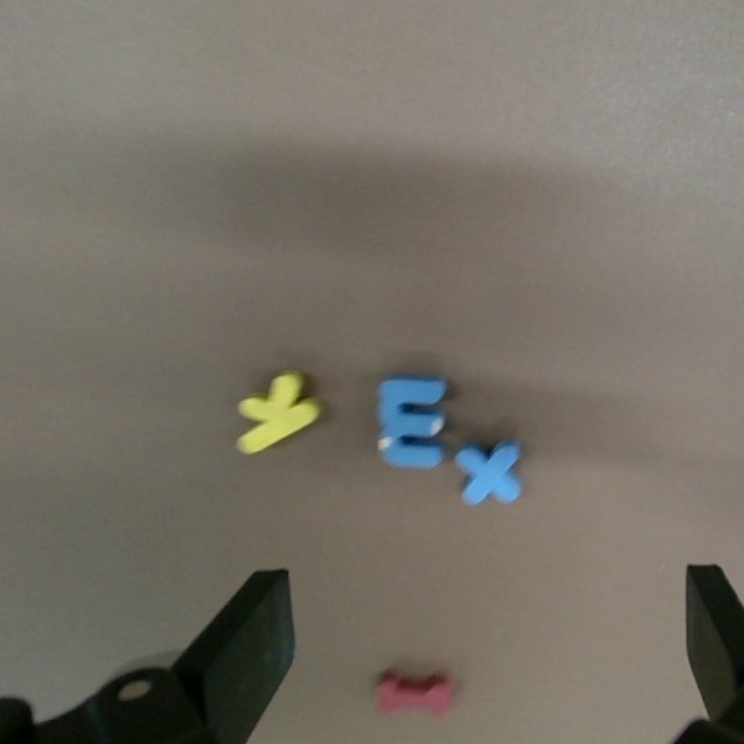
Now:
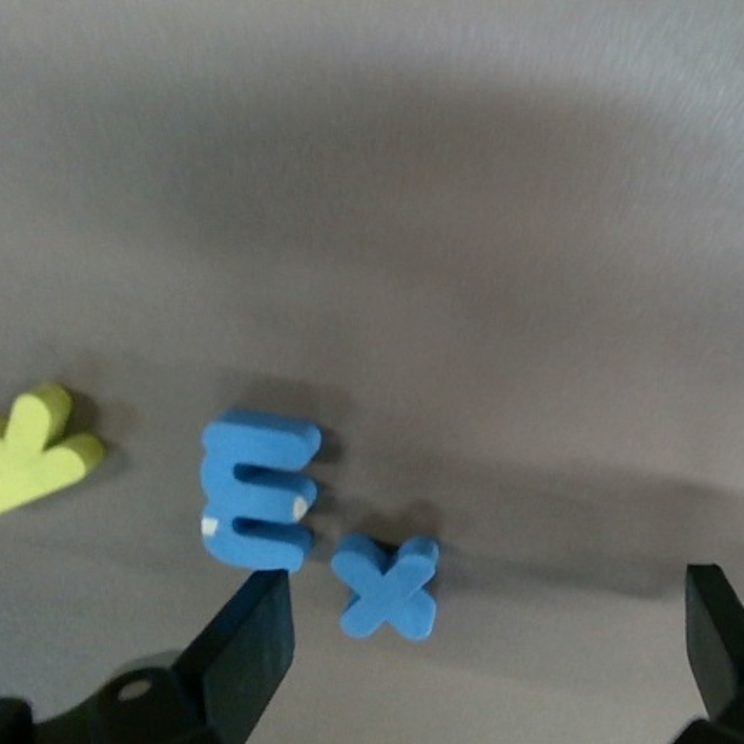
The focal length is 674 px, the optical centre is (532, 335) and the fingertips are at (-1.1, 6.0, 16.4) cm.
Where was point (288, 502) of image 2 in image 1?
[429, 424]
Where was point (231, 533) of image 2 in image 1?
[397, 446]
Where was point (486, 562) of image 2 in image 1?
[546, 451]
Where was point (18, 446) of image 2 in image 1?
[276, 405]
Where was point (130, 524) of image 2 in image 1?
[338, 446]
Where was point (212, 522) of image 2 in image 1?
[386, 441]
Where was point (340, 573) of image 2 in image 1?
[460, 465]
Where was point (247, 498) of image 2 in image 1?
[405, 424]
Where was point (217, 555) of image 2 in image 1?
[388, 460]
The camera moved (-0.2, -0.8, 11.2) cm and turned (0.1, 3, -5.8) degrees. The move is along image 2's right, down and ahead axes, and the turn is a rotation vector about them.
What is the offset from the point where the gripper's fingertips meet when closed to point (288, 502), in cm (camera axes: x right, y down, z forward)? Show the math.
Match in image 1: (429, 424)
Lens distortion: small
With the camera's turn undone = (429, 424) rotated by (-0.1, -3, 5.8) degrees = (384, 413)
Shift in x = 384 - 288 = 96 px
Pixels from centre = 384 - 532 = -148 px
Depth = (focal length * move right - pixels from centre * move ahead) / shift = (674 * (-0.2) - (-148) * 11.2) / 96 = (-134.8 - (-1657.6)) / 96 = 1522.8 / 96 = 15.9 cm
Right of the camera = (x - centre x) * depth / focal length = (288 - 532) * 15.9 / 674 = -5.8 cm
Down from the camera = (y - centre y) * depth / focal length = (502 - 335) * 15.9 / 674 = 3.9 cm
From the fingertips = (right, down, depth) - fingertips = (-5.8, 3.9, 15.9) - (-1.1, 6.0, 16.4) = (-4.7, -2.1, -0.5) cm
Between the fingers? no
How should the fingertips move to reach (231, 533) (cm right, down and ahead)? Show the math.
Match in image 1: (397, 446)
Lens distortion: small
With the camera's turn undone = (397, 446) rotated by (-0.1, -3, 5.8) degrees = (349, 432)
Shift in x = 349 - 231 = 118 px
Pixels from centre = 349 - 532 = -183 px
Depth = (focal length * move right - pixels from centre * move ahead) / shift = (674 * (-0.2) - (-183) * 11.2) / 118 = (-134.8 - (-2049.6)) / 118 = 1914.8 / 118 = 16.2 cm
Right of the camera = (x - centre x) * depth / focal length = (231 - 532) * 16.2 / 674 = -7.2 cm
Down from the camera = (y - centre y) * depth / focal length = (533 - 335) * 16.2 / 674 = 4.8 cm
From the fingertips = (right, down, depth) - fingertips = (-7.2, 4.8, 16.2) - (-1.1, 6.0, 16.4) = (-6.1, -1.2, -0.2) cm
Between the fingers? no
